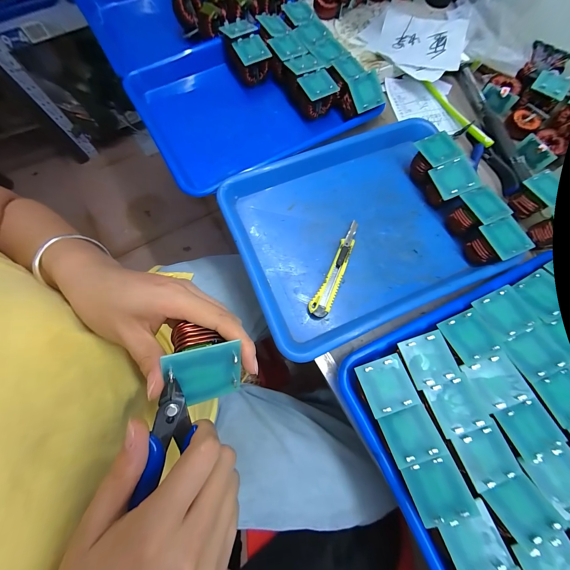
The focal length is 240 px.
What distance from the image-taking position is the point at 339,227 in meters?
0.33

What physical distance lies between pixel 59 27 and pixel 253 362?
1.43 metres

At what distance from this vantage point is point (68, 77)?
1125mm

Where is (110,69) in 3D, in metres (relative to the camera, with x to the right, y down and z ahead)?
(-0.823, -1.017, 1.143)

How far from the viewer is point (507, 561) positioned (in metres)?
0.20

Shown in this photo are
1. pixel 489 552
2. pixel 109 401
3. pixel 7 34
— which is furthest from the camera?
pixel 7 34

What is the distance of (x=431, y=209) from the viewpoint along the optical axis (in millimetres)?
349

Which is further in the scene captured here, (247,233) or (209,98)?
(209,98)

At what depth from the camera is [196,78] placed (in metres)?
0.41

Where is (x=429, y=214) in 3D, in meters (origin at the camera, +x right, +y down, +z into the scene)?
(0.206, -0.101, 0.346)

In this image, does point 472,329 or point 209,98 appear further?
point 209,98

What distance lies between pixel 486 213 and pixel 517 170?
0.14 meters

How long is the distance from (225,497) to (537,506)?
26.3 centimetres

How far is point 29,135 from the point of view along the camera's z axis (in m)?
1.17

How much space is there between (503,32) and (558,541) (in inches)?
26.05

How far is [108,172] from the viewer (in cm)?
132.3

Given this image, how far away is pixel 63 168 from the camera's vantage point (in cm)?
128.1

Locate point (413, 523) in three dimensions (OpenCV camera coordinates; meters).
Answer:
(0.115, 0.213, 0.217)

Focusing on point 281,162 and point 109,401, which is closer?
point 109,401

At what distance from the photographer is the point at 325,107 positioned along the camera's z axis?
0.38m

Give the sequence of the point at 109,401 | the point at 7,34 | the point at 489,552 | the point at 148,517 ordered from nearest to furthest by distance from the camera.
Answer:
the point at 148,517
the point at 109,401
the point at 489,552
the point at 7,34

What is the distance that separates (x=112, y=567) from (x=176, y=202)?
4.197ft

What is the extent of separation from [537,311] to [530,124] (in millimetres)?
313
